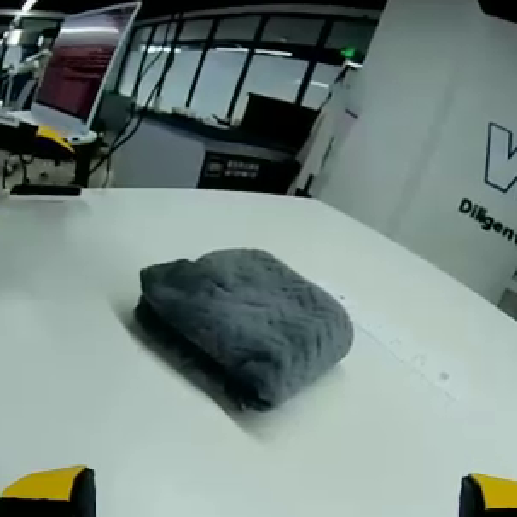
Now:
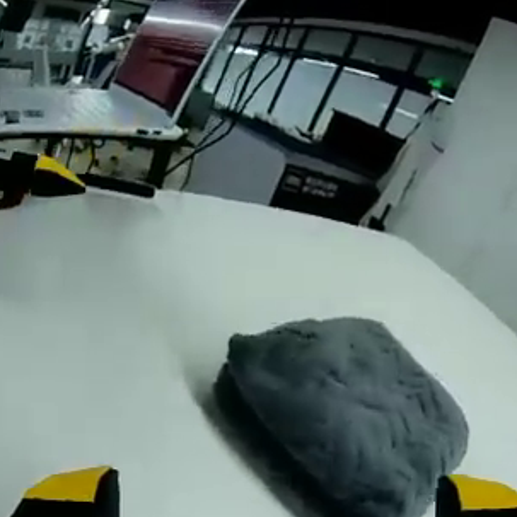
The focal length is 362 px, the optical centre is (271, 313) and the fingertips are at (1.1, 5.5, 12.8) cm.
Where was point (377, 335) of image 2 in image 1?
[263, 259]
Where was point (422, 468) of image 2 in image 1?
[297, 341]
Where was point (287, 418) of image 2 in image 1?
[184, 316]
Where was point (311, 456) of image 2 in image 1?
[202, 337]
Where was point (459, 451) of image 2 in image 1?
[339, 333]
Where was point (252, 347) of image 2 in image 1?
[154, 273]
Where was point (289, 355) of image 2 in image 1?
[182, 273]
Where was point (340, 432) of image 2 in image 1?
[221, 318]
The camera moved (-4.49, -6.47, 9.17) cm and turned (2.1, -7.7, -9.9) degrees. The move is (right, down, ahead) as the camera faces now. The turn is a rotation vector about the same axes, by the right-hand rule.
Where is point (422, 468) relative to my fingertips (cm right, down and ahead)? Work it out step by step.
In image 1: (297, 341)
Lens distortion: too large to triangulate
Estimated depth ≈ 21.8 cm
Right of the camera ≈ 10.4 cm
Down from the camera ≈ 10.7 cm
Offset = (right, down, depth) - fingertips = (10.4, 10.7, 21.8) - (1.1, 5.5, 12.8) = (9.3, 5.2, 9.0) cm
Between the fingers? no
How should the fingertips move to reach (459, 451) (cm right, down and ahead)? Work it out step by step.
In image 1: (339, 333)
Lens distortion: too large to triangulate
Estimated depth ≈ 25.2 cm
Right of the camera ≈ 15.4 cm
Down from the camera ≈ 11.3 cm
Offset = (right, down, depth) - fingertips = (15.4, 11.3, 25.2) - (1.1, 5.5, 12.8) = (14.3, 5.8, 12.4) cm
Between the fingers? no
